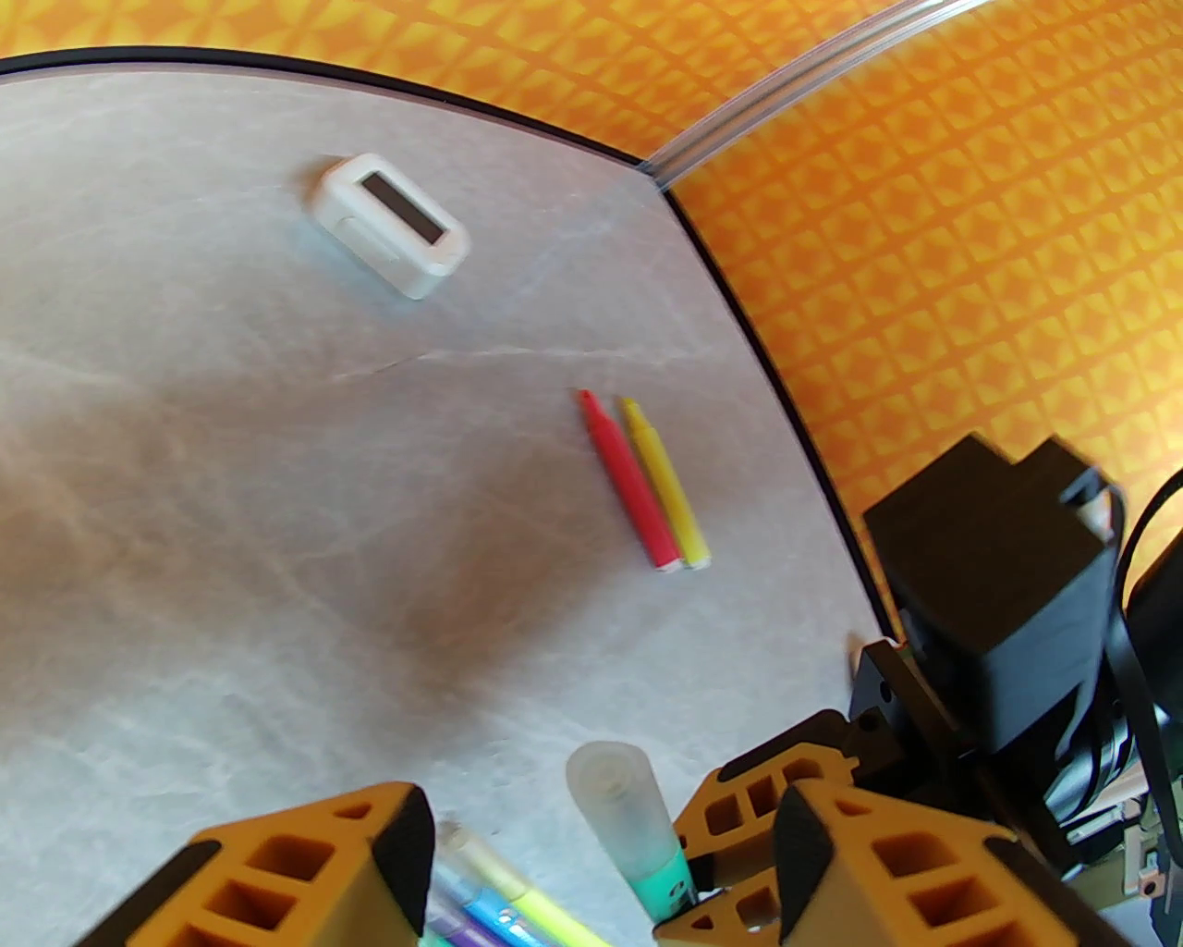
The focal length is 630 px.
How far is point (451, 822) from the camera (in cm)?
21.6
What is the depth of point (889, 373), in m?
0.664
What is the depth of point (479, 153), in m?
0.419
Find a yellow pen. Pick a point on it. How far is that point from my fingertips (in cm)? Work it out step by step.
Where the fingertips would meet: at (557, 785), depth ≈ 9.2 cm
Yellow pen: at (651, 451), depth ≈ 40.1 cm
Ahead = object depth - fingertip depth = 40.1 - 9.2 = 30.9 cm
Right of the fingertips ≈ 4.5 cm
Down from the fingertips ≈ -7.6 cm
Distance = √(ahead² + right² + down²) = √(30.9² + 4.5² + (-7.6)²) = 32.1 cm
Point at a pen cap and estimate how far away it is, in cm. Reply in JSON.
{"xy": [610, 777], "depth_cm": 10.3}
